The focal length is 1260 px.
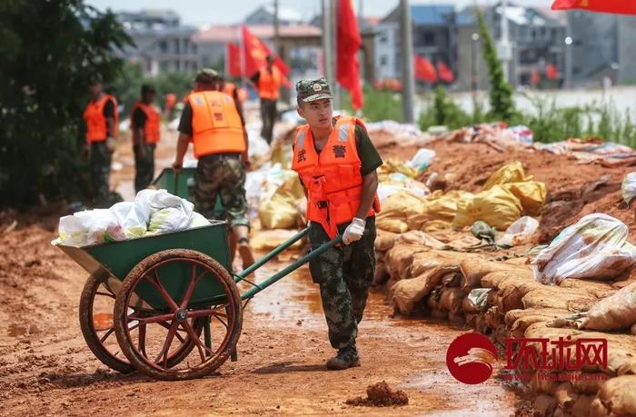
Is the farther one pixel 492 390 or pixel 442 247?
pixel 442 247

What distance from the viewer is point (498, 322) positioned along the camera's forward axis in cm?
756

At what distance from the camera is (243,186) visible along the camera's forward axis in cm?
1073

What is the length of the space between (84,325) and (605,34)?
74.5 metres

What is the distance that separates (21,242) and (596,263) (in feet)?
28.5

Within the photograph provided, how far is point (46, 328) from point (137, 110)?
7.68 metres

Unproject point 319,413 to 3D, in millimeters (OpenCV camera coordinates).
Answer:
(6, 952, 5852)

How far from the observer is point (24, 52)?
17.2m

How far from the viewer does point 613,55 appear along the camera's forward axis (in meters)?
75.2

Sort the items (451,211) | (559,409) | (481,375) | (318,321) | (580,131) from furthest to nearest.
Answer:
(580,131) → (451,211) → (318,321) → (481,375) → (559,409)

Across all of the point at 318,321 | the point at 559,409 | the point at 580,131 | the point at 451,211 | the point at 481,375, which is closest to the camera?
the point at 559,409

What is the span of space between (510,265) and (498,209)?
2.16 meters

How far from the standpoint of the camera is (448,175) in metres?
13.0

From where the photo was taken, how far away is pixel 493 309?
7.65m

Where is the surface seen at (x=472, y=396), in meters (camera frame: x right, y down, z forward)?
(0.75, 0.91, 6.13)

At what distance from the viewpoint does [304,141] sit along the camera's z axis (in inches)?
283

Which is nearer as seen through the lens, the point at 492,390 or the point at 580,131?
the point at 492,390

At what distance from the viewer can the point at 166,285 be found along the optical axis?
6.86 metres

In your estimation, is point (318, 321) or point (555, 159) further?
point (555, 159)

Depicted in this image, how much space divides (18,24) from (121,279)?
11.4m

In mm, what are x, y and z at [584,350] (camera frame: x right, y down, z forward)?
(1178, 626, 5574)

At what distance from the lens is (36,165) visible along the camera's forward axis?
17719mm

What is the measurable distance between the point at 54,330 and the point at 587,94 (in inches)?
1174
